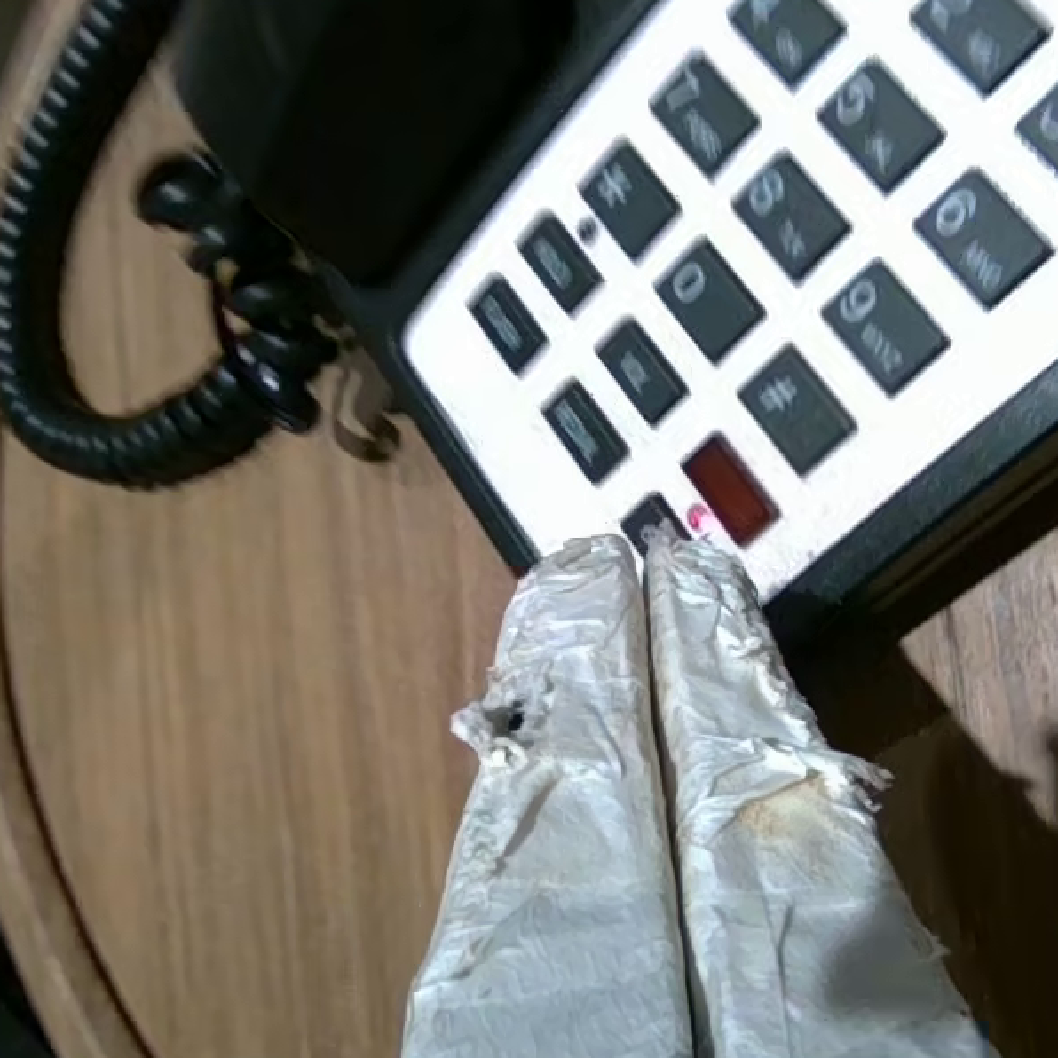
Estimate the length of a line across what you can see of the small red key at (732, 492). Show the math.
True size ≈ 1.5 cm
Opposite edges: (700, 448), (760, 531)
Apparent size = √((760 − 700)² + (531 − 448)²) = 102 px
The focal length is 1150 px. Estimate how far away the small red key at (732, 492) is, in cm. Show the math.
Distance = focal length × true size ÷ apparent size = 1150 × 1.5 ÷ 102 = 16.9 cm
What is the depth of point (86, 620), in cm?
27.3
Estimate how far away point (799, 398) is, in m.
0.151
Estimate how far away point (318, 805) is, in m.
0.239
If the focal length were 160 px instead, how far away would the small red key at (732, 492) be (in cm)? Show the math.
Distance = focal length × true size ÷ apparent size = 160 × 1.5 ÷ 102 = 2.4 cm
